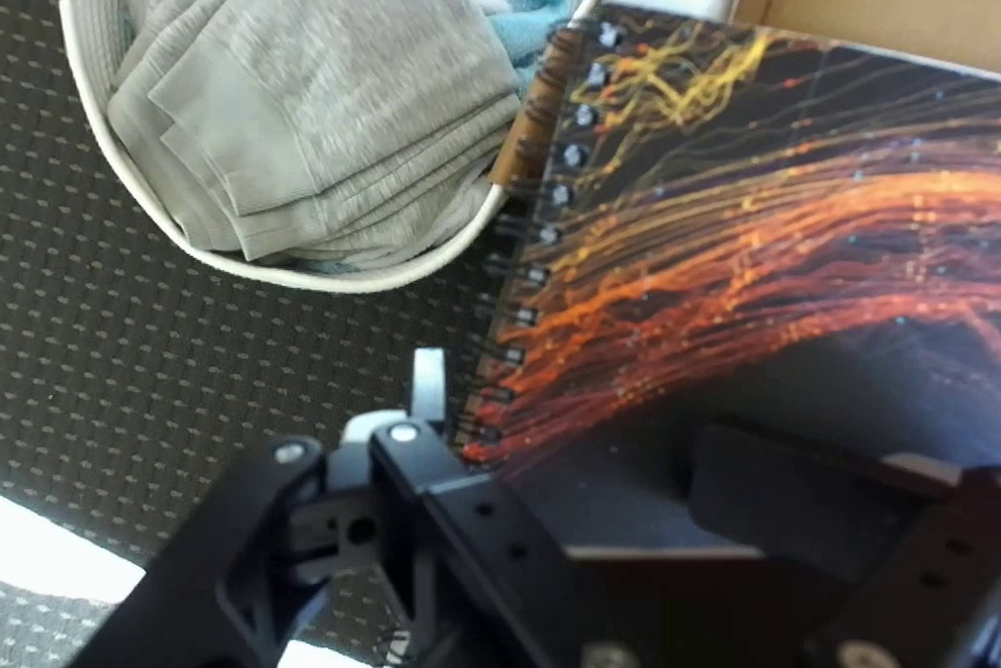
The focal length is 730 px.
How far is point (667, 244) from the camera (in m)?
0.137
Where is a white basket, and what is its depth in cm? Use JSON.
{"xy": [96, 47], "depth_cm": 52.8}
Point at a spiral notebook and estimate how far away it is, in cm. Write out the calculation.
Location: (785, 266)
Endpoints: (761, 28), (761, 424)
Span in pixels = 424 - 28 = 396 px
Real span ≈ 7.3 cm
Distance from the camera = focal length * real span / span in pixels = 730 * 7.3 / 396 = 13.5 cm
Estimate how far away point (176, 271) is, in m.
0.799
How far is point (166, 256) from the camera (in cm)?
80.2
